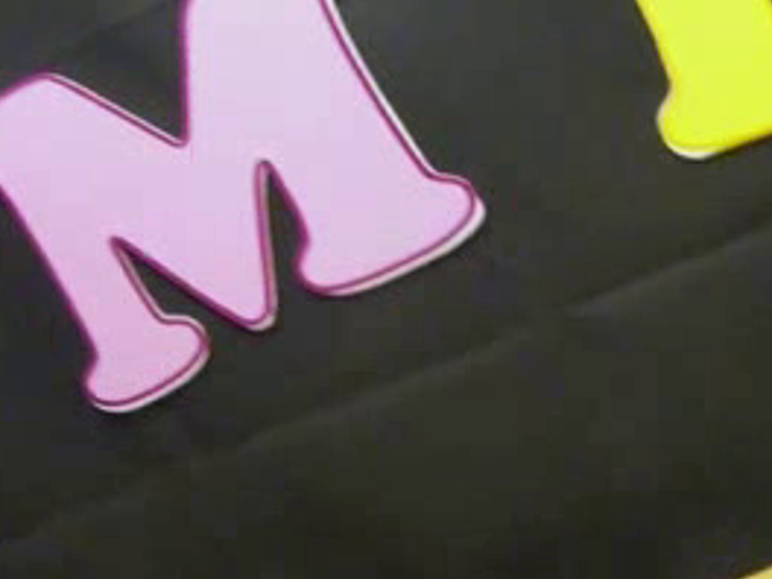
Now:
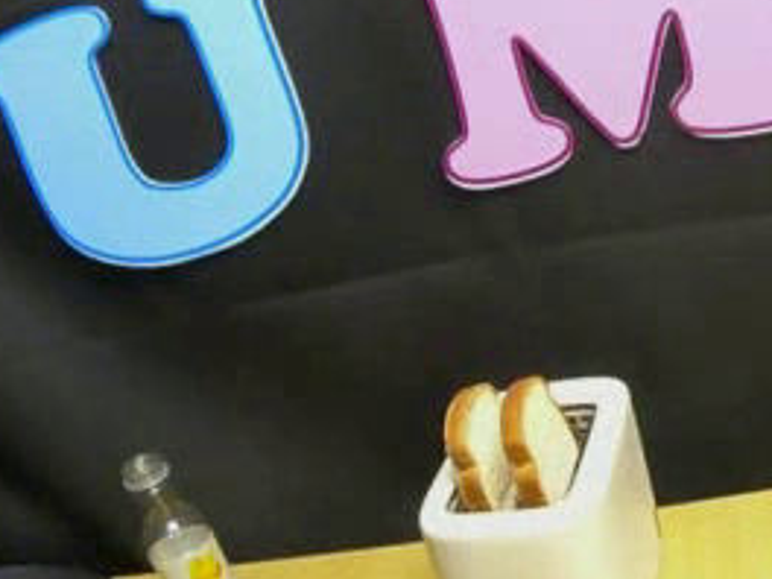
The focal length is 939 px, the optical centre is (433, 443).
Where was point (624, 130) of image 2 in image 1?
[253, 309]
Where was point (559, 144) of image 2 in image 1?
[191, 343]
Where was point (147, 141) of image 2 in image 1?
out of view
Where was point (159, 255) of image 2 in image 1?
out of view
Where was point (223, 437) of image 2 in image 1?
out of view
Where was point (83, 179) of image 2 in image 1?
out of view
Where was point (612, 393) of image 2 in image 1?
out of view
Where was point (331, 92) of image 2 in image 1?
out of view
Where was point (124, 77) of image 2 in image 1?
out of view
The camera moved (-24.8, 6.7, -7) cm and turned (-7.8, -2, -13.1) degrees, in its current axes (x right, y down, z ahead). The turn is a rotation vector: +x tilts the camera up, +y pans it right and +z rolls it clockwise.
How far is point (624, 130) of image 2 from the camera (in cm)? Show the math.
Match in image 1: (253, 309)
Lens distortion: too large to triangulate
Estimated depth ≈ 78.1 cm
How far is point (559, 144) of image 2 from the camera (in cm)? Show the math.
Match in image 1: (191, 343)
Lens distortion: too large to triangulate
Estimated depth ≈ 79.4 cm
